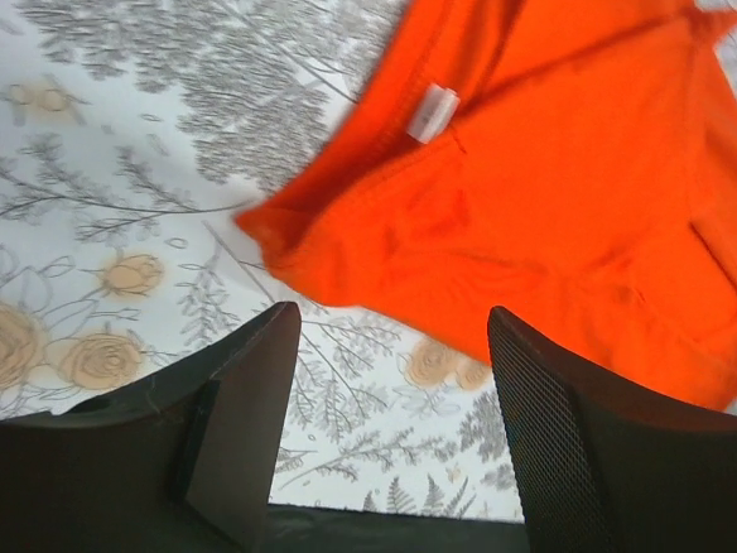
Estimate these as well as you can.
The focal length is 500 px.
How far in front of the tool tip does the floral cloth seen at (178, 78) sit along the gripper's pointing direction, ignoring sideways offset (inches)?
Around 3.0 inches forward.
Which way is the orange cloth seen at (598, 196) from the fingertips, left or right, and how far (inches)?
5.0 inches right, approximately.
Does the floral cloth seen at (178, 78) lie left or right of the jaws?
Left, as far as I can tell.
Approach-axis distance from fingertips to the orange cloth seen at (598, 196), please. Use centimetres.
It's 14.0 centimetres.
